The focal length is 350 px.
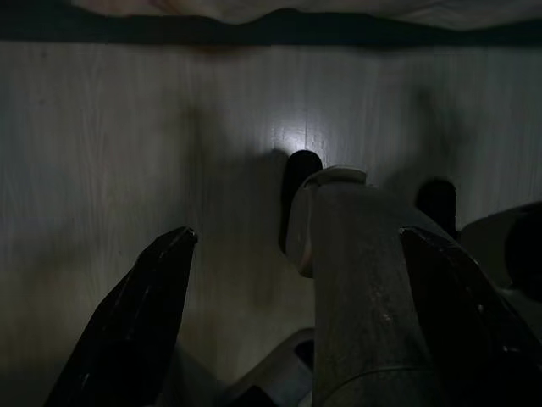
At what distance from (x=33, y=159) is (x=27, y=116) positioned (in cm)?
6.6

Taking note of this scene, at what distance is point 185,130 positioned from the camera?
1.810 ft

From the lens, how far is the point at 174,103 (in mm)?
541

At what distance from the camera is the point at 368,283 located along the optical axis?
13.2 centimetres

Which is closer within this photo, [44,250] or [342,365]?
[342,365]

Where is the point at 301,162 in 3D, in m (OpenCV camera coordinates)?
(0.043, -0.064, 0.554)

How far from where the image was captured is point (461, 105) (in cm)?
57.6

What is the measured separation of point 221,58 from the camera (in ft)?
1.750

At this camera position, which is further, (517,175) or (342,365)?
(517,175)

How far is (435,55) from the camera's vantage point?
55.6 cm

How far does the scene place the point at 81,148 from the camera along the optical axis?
54.4 centimetres

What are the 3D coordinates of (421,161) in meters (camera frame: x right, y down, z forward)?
(0.251, -0.070, 0.587)

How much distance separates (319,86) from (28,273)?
573 millimetres

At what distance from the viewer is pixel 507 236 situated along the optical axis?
323 mm

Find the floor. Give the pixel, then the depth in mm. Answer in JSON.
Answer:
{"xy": [102, 153], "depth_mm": 549}

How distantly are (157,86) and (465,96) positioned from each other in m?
0.502

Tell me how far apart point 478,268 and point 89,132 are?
58.5cm

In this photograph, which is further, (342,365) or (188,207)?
(188,207)
